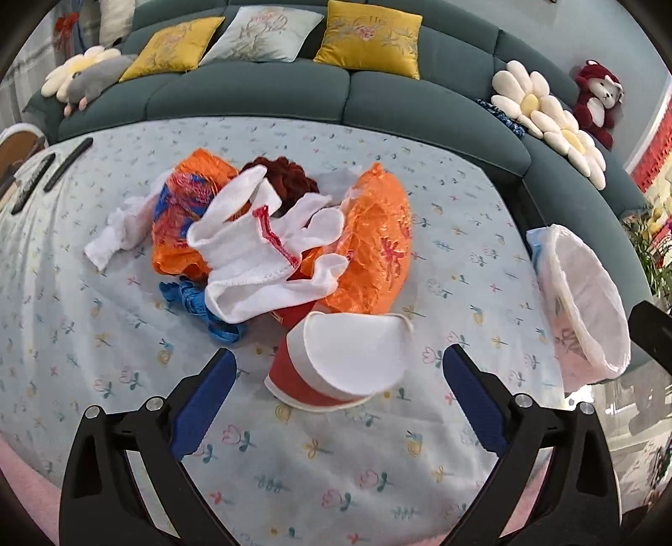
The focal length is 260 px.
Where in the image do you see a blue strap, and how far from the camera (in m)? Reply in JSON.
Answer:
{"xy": [197, 306], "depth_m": 0.161}

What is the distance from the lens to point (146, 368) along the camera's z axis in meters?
0.148

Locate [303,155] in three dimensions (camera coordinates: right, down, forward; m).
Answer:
(-0.043, -0.153, 0.313)

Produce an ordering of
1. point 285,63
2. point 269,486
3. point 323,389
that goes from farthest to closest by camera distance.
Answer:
point 285,63, point 269,486, point 323,389

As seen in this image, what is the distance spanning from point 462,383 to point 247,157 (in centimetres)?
33.0

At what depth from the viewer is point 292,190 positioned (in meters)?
0.185

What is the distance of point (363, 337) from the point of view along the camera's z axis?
0.106m

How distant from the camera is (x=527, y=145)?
0.734 m

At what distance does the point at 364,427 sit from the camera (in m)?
0.156

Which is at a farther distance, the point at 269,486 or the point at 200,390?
the point at 269,486

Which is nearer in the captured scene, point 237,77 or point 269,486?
point 269,486

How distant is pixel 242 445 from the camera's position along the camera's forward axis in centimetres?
13.6

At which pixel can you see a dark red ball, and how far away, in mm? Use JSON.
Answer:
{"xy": [290, 180], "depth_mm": 196}

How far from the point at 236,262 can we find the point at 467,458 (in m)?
0.224

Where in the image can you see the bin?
(581, 302)

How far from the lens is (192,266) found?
0.176 m

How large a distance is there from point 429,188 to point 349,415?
11.22 inches

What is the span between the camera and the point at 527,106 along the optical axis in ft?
2.784

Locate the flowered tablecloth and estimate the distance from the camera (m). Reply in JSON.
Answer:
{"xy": [294, 475], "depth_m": 0.130}

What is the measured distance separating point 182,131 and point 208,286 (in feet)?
1.158

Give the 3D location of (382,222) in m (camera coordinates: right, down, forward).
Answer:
(0.031, -0.034, 0.170)
